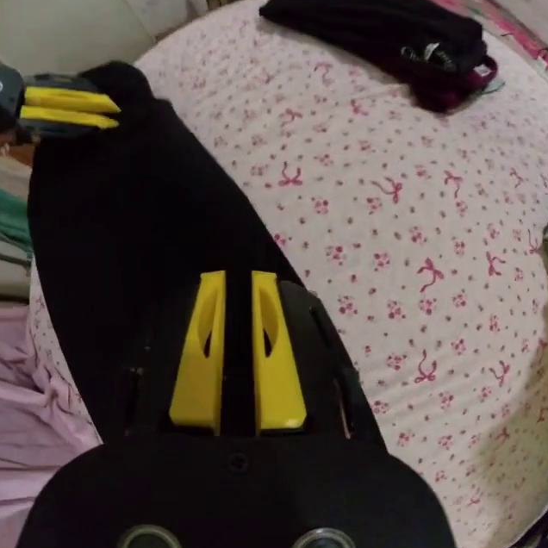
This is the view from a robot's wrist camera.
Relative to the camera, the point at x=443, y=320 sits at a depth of 197 mm.
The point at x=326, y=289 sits 212 mm from the camera.
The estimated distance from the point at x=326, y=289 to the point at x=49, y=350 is 369 mm.
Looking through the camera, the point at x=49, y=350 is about 231 mm away.
